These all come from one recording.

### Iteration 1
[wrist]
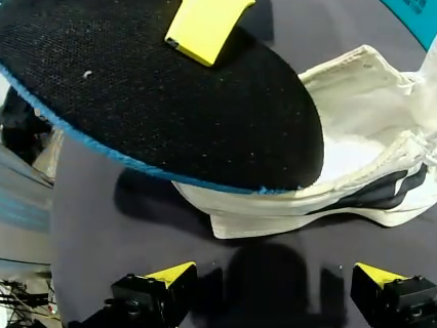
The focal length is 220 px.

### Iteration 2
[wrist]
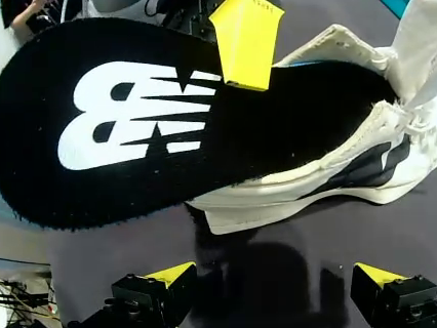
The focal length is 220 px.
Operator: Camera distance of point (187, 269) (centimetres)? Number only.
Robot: 10.0
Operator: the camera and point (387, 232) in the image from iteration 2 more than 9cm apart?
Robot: yes
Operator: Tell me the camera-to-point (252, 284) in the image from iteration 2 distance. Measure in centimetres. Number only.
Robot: 15.8
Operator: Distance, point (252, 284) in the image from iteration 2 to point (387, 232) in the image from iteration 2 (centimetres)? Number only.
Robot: 13.3
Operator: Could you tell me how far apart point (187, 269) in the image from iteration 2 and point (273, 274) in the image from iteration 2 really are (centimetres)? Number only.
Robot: 9.2
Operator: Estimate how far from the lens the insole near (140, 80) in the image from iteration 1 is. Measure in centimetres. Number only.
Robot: 5.6
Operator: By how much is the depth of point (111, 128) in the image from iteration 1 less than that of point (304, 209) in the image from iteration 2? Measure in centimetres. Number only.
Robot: 12.2
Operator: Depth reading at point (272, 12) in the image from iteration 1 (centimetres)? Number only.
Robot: 30.2
